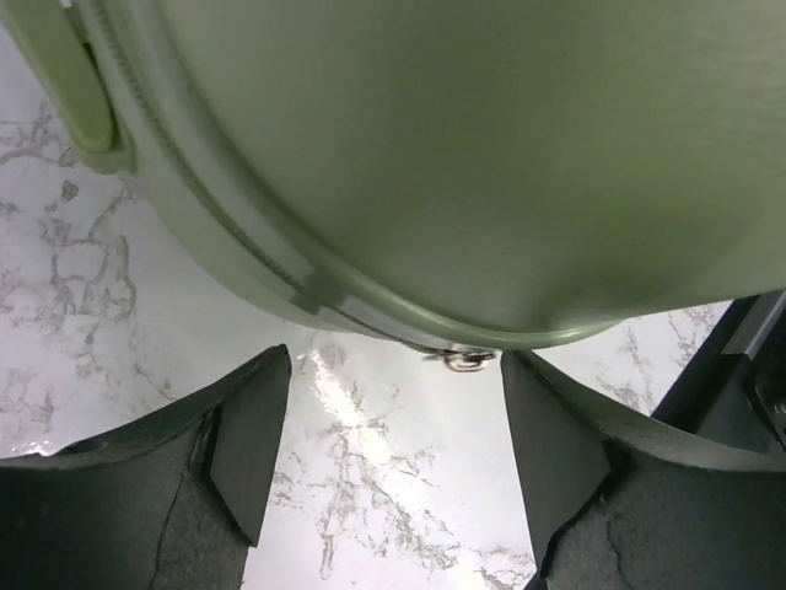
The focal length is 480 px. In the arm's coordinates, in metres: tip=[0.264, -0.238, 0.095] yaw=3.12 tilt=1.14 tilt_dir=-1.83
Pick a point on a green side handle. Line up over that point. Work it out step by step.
Green side handle: at (77, 76)
Where the gripper would land: (394, 356)
Offset right in the picture ~ -0.088 m
Offset up in the picture ~ 0.064 m
Picture right, in the arm's axes = (cos(yaw), sin(yaw)) = (cos(3.12), sin(3.12)) = (-1.000, 0.022)
Picture up, in the arm's axes = (-sin(yaw), cos(yaw)) = (-0.022, -1.000)
Move = offset right * picture right + offset up * picture up = -0.088 * (-1.000, 0.022) + 0.064 * (-0.022, -1.000) = (0.087, -0.066) m
Goal = tip + move = (0.264, -0.238) + (0.087, -0.066) = (0.351, -0.304) m
Distance to move = sqrt(0.087**2 + (-0.066)**2) = 0.109 m
Already lined up (within 0.02 m)? 0.109 >= 0.02, so no
